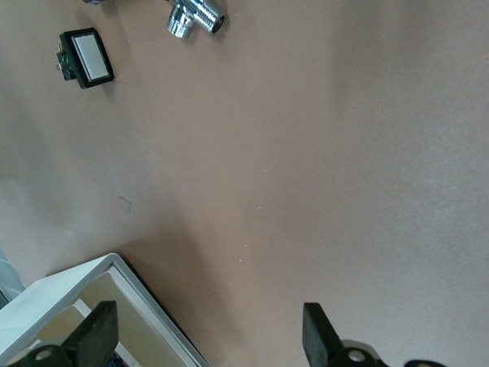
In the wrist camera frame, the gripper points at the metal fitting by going up.
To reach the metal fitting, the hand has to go left.
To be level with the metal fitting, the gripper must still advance 8.9 cm.
